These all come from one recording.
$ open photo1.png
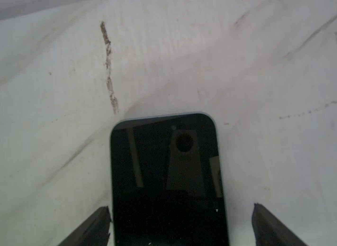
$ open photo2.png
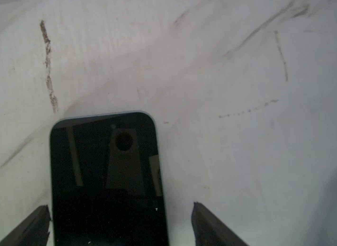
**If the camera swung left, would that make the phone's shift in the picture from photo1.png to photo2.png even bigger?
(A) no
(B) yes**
A

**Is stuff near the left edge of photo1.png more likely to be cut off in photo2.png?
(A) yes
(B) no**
A

